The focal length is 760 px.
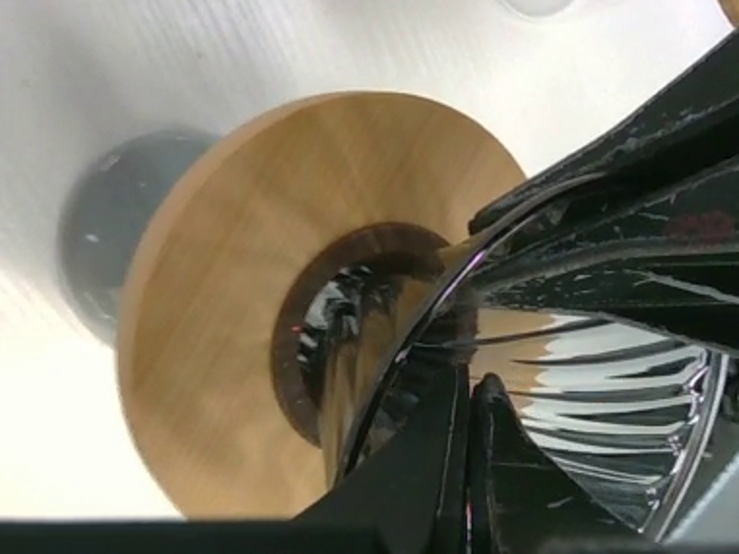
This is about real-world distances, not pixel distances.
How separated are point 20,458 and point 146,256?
167 millimetres

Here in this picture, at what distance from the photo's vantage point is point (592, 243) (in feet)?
0.43

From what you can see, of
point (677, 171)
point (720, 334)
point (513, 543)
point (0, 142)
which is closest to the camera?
point (513, 543)

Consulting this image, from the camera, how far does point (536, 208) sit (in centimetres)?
14.1

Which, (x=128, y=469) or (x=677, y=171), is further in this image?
(x=128, y=469)

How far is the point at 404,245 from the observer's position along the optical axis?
18.3cm

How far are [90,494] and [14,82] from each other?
0.15 metres

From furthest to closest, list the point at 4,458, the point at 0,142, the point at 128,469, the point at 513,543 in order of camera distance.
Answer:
the point at 128,469 → the point at 4,458 → the point at 0,142 → the point at 513,543

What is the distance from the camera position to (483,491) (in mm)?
87

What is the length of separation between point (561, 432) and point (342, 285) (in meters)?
0.07

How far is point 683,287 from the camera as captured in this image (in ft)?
0.45

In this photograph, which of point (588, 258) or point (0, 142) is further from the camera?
point (0, 142)

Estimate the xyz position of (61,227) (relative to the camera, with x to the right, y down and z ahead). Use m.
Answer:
(-0.107, -0.017, 0.279)

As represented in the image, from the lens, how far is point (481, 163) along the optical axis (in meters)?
0.19

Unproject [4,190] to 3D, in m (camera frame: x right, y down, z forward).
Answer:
(-0.120, -0.028, 0.268)

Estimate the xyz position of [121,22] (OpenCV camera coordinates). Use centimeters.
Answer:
(-8.5, -8.8, 27.5)

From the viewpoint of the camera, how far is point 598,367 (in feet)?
0.60

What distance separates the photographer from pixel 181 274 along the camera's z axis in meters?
0.16

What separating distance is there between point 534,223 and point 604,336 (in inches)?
2.03

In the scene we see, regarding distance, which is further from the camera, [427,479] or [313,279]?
[313,279]

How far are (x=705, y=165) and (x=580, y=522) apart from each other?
74 mm

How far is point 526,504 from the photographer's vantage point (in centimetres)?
8.1
